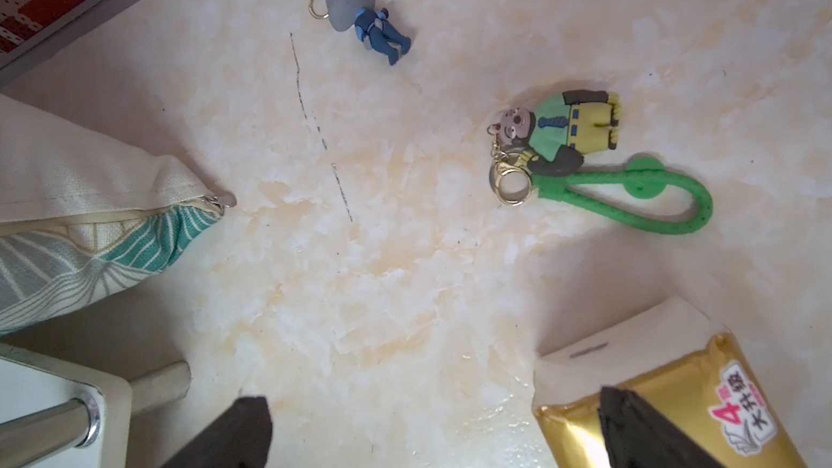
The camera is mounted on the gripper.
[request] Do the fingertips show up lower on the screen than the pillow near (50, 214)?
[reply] Yes
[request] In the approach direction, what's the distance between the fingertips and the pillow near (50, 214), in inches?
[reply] Approx. 4.9 inches
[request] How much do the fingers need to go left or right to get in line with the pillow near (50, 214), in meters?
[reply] Left: 0.224 meters
